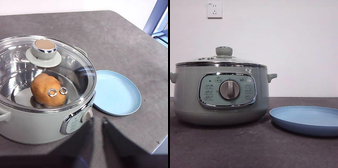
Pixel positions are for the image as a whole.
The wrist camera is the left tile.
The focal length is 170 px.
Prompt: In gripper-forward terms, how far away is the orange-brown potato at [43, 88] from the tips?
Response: Around 24 cm.

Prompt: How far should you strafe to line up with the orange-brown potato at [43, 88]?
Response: Left by 12 cm.

